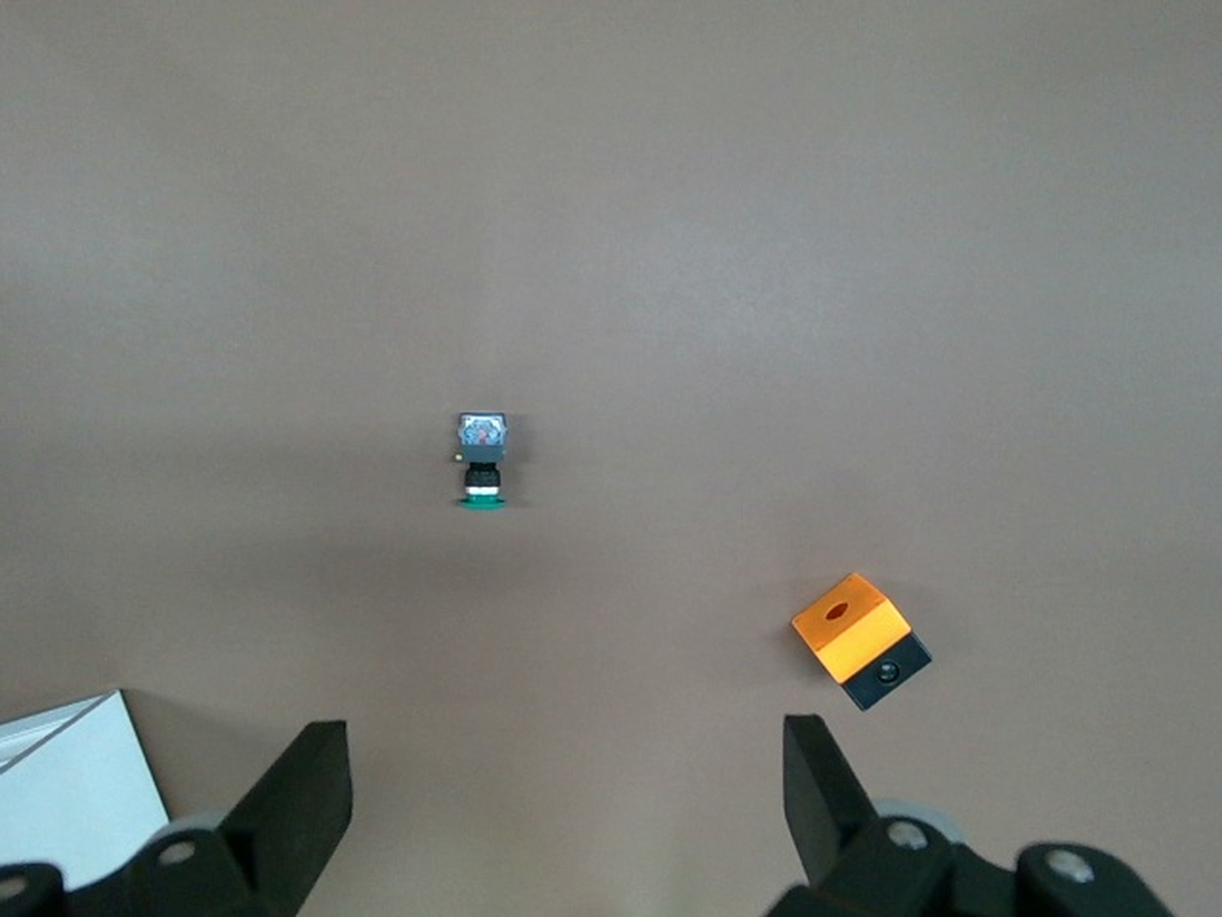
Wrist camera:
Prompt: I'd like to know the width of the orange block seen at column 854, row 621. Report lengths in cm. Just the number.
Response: 7.0

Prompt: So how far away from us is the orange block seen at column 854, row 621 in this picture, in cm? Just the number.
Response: 58.0

